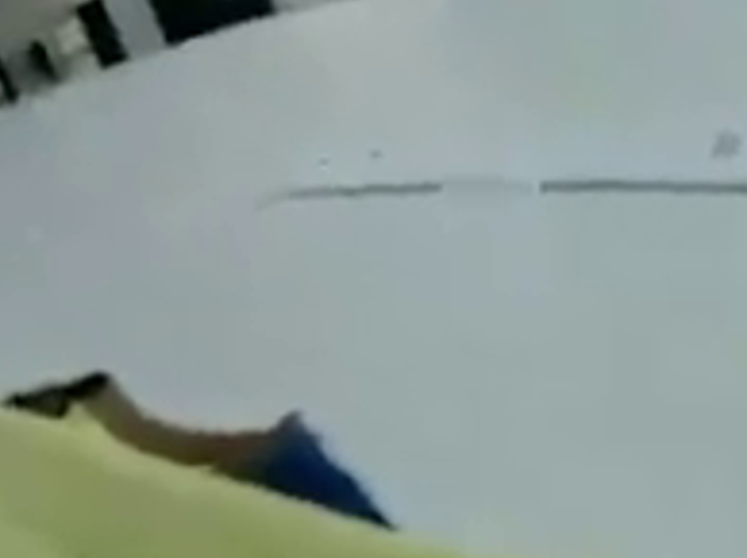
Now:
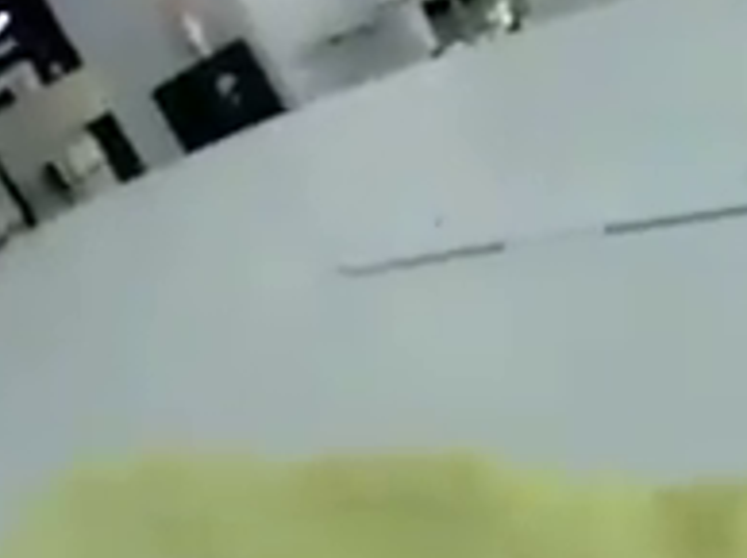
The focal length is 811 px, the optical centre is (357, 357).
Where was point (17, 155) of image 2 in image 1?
[4, 30]
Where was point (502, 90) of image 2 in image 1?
[485, 27]
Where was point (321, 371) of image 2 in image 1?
[250, 293]
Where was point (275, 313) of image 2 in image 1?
[217, 226]
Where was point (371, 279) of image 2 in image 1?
[318, 202]
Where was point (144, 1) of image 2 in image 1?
out of view
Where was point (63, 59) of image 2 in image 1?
out of view
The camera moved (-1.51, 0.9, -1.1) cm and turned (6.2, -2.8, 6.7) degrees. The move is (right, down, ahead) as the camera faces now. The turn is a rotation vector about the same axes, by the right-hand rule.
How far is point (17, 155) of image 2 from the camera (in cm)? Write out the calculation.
In image 1: (4, 30)
Lens distortion: too large to triangulate
Estimated depth ~ 584.9 cm
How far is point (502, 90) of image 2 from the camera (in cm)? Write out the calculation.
In image 1: (485, 27)
Lens distortion: too large to triangulate
Estimated depth ~ 70.6 cm
